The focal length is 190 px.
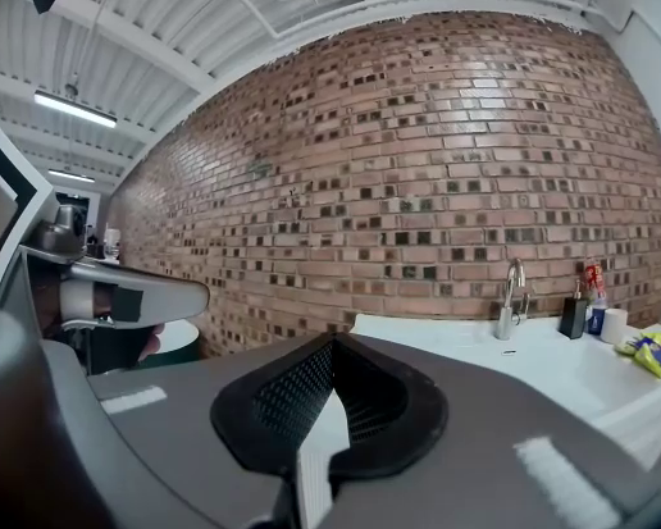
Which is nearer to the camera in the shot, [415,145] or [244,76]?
[415,145]

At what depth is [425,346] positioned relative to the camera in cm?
54.6

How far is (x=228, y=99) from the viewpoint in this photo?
1.119 metres

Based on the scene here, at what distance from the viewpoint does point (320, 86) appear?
782 millimetres

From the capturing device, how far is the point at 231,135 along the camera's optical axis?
1.064 m

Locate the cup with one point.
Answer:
(615, 323)

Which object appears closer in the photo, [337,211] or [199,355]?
[337,211]

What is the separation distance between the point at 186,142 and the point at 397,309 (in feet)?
7.186

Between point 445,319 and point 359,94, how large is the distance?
1.045 meters

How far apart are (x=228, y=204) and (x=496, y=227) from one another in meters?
1.316

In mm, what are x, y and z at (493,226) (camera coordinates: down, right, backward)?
(-117, 563, -534)

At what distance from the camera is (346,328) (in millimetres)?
766

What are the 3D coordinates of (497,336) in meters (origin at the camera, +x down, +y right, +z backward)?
(0.246, 0.529, -0.492)

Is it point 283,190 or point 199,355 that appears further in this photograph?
point 199,355

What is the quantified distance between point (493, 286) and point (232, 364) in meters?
0.763

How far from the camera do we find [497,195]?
1.699ft

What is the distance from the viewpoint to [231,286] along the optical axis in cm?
103.4

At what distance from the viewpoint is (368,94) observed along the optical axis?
2.241 ft

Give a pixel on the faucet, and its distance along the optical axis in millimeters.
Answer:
(509, 296), 466 millimeters
